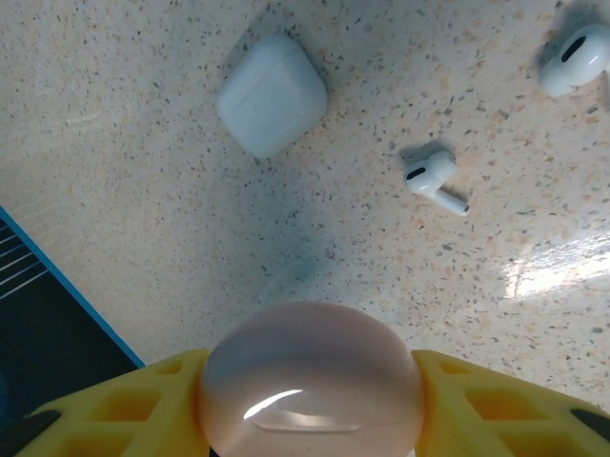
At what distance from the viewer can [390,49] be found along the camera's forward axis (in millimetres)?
153

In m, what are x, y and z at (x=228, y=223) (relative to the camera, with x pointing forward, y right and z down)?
(0.270, -0.056, -0.007)

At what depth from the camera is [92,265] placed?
457mm

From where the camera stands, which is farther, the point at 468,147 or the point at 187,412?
the point at 468,147

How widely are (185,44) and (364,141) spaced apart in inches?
4.60

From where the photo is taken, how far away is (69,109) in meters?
0.304

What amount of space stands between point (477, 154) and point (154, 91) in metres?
0.198

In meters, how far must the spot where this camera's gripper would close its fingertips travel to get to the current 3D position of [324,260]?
0.146

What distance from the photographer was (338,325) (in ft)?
0.248

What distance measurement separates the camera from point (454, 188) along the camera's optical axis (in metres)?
0.169

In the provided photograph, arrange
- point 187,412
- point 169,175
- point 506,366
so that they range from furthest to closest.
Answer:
1. point 169,175
2. point 506,366
3. point 187,412

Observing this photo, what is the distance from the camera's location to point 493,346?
0.202m

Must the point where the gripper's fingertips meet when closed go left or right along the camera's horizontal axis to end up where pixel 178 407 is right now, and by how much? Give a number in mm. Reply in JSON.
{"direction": "left", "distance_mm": 24}

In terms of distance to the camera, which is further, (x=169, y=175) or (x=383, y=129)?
(x=169, y=175)

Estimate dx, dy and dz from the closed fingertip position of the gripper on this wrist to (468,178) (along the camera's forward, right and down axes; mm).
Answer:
(70, 70, -58)

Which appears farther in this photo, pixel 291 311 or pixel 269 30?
pixel 269 30

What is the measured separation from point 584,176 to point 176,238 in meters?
0.282

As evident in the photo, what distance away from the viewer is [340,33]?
16.0cm

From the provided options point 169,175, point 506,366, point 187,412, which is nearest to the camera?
point 187,412

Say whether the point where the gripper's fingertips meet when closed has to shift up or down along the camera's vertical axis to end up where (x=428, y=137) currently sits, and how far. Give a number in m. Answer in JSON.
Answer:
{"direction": "up", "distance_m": 0.076}

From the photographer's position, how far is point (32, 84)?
31.4 centimetres

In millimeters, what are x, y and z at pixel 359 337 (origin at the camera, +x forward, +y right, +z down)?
(75, 11, 21)

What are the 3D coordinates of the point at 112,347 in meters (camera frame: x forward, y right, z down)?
(0.613, -0.320, 0.190)

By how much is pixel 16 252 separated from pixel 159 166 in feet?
1.547

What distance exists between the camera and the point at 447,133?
158 millimetres

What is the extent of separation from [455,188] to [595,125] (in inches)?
2.16

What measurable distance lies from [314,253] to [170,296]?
0.214 meters
